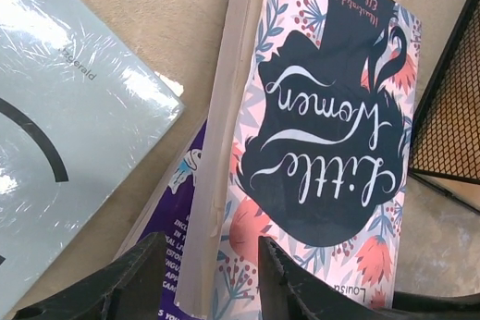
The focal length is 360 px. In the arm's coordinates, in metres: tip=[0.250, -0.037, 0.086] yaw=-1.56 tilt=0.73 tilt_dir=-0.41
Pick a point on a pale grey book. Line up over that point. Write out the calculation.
Pale grey book: pixel (12, 125)
Spot straight below the gripper: (209, 241)
Offset right in the picture ≈ -0.076 m
Offset up in the picture ≈ 0.047 m
Picture right, in the arm's axes = (cos(yaw), sin(yaw)) = (cos(-1.56), sin(-1.56)) = (0.011, -1.000)
Picture up, in the arm's axes = (-sin(yaw), cos(yaw)) = (1.000, 0.011)
Move = offset right × picture right + offset up × picture up = -0.076 × (0.011, -1.000) + 0.047 × (1.000, 0.011) = (0.046, 0.077) m
New position = tip + move = (0.250, -0.037) + (0.046, 0.077) = (0.296, 0.040) m
Distance to move = √(0.046² + 0.077²) = 0.090 m
Lined up before moving (within 0.02 m)? 0.090 ≥ 0.02, so no
